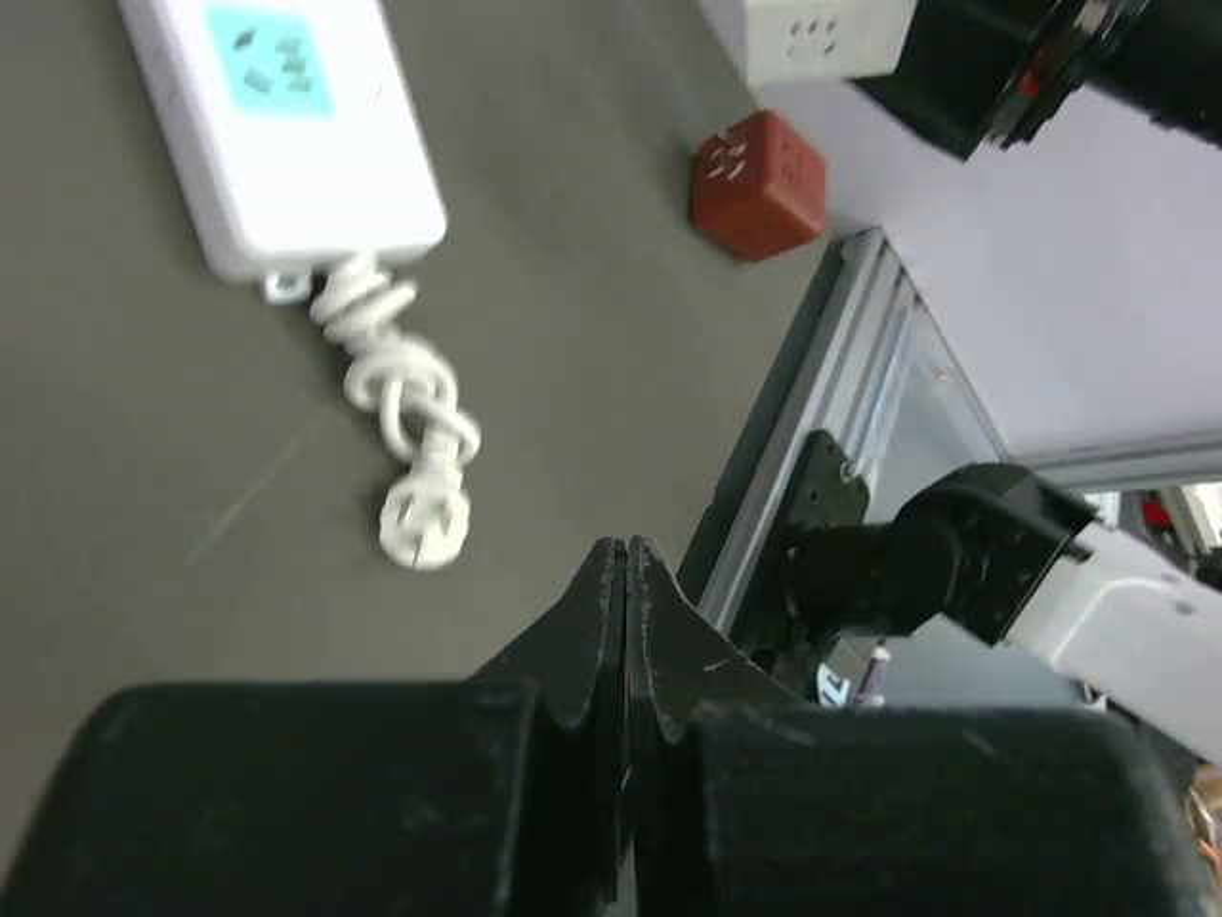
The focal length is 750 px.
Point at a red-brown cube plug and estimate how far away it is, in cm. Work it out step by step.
Position in the image: (757, 172)
Endpoints: (692, 222), (822, 158)
Size in the image = √((822 - 692)² + (222 - 158)²) = 145 px
Real size ≈ 8.3 cm
Distance from the camera = focal length · real size / size in the image = 750 · 8.3 / 145 = 42.9 cm
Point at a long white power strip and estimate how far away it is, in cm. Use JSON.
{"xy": [281, 104], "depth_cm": 23.9}
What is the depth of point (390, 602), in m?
0.27
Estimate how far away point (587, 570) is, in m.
0.12
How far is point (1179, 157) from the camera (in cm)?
47.1
